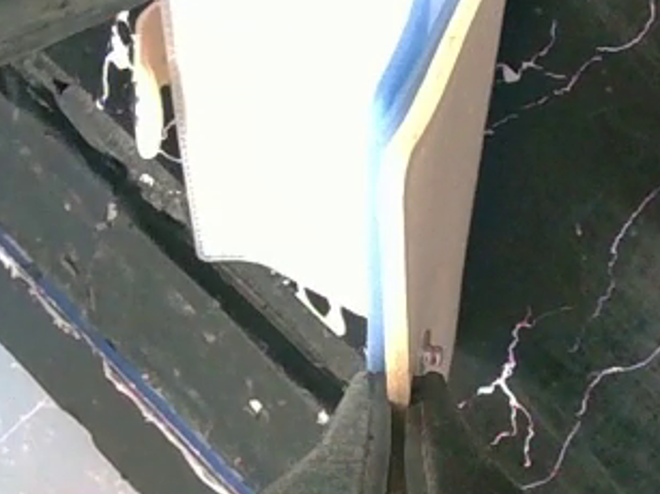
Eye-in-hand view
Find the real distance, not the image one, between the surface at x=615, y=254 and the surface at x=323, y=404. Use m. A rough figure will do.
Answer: 0.12
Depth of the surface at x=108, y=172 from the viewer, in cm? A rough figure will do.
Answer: 31
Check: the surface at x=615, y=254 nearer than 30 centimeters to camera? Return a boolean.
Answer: True
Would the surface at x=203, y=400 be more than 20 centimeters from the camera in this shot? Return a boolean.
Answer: True
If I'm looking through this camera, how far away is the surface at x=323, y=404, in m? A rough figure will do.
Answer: 0.28
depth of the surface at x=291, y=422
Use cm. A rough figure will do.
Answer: 29
